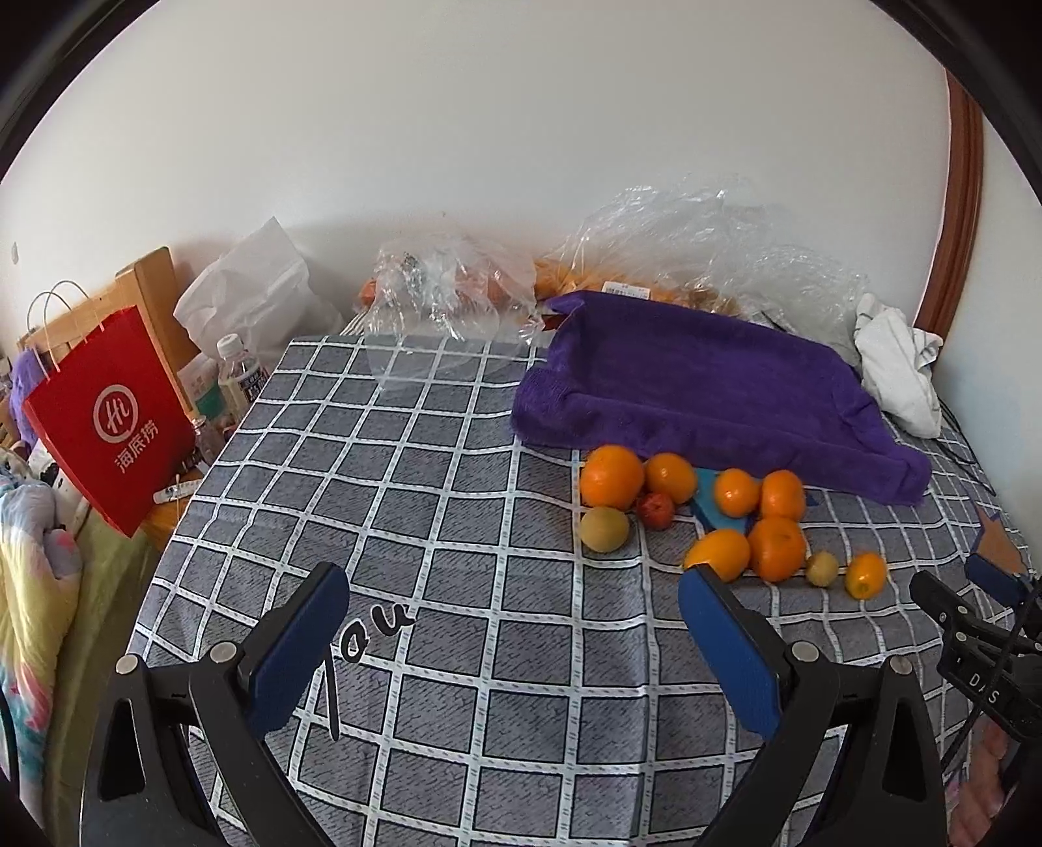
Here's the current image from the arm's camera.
Question: Drawing a vertical divider line midway between the oval orange fruit at (613, 472) and the bottle at (240, 374), which side of it is the bottle at (240, 374) on, right or left?
Answer: left

Question: For someone standing across from the camera and looking straight back at it, is the oval orange fruit at (613, 472) to the right or left of the bottle at (240, 374)?
Answer: left

Question: To bring the purple towel at (721, 392) to the middle of the view, should the viewport pan left or right?
Answer: right

Question: After a quarter turn to the right, which edge would the purple towel at (721, 392) be closer to, the bottom or top?
Answer: bottom

